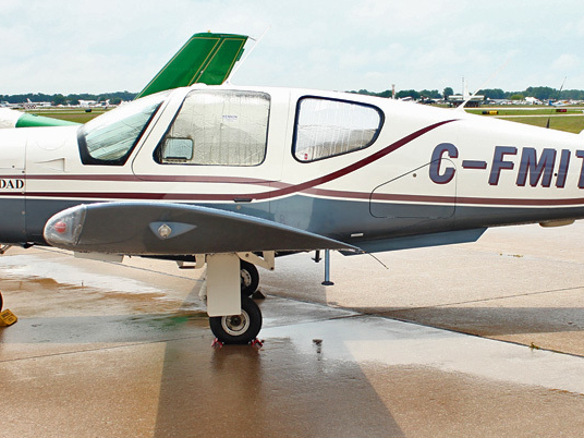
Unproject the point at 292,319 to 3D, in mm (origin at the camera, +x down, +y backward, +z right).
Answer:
(959, -8543, 11)

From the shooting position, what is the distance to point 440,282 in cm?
1024

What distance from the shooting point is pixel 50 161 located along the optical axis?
7.57 meters

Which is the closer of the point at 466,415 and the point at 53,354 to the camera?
the point at 466,415

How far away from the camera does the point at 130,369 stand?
22.5 feet

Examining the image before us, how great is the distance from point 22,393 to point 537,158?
15.1 feet

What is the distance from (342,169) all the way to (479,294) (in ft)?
9.24

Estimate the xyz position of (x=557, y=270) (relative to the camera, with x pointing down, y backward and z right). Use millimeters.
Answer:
(643, -10793, 3279)

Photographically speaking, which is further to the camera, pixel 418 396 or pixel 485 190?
pixel 485 190

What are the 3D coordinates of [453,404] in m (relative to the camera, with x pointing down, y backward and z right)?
(1.23, -5.86, 1.07)

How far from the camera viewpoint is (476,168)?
767 cm

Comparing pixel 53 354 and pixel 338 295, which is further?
pixel 338 295

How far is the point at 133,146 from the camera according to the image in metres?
7.45

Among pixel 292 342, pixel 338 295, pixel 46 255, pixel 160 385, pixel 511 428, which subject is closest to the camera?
pixel 511 428

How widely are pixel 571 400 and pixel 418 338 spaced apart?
1991mm

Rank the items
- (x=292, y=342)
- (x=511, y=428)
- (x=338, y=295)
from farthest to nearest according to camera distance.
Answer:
(x=338, y=295) → (x=292, y=342) → (x=511, y=428)

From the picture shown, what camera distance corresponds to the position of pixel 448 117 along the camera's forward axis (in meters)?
7.82

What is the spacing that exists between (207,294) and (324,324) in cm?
146

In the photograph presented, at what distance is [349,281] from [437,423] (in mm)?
5018

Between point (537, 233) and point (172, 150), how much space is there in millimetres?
8826

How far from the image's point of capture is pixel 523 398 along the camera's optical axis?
19.5ft

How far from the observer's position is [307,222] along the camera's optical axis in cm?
749

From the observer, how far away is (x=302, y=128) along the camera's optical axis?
7.47 metres
